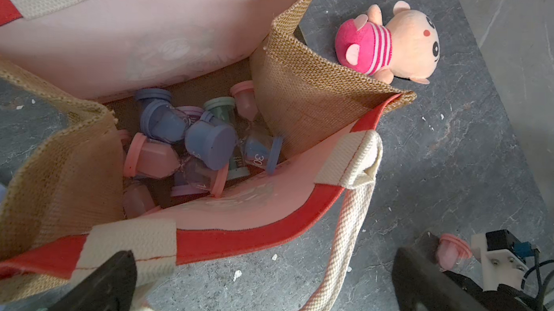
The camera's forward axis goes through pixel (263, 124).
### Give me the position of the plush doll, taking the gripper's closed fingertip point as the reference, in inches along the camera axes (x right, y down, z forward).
(8.2, -5.9, 13.1)

